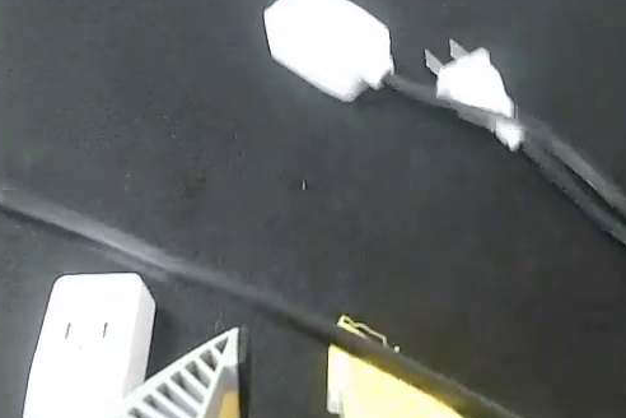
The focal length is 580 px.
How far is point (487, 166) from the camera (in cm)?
23.0
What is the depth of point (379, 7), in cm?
28.3
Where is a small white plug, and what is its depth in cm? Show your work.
Pixel: (322, 35)
Edge pixels: (305, 78), (352, 2)
Apparent size = √((352 − 305)² + (78 − 2)²) = 89 px
True size ≈ 3.9 cm
Distance = focal length × true size / apparent size = 580 × 3.9 / 89 = 25.4 cm
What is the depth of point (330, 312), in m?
0.201
